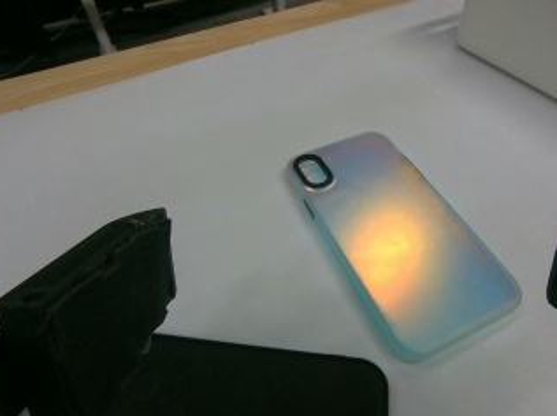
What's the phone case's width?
7.8 centimetres

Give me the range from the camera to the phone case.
20.7 centimetres

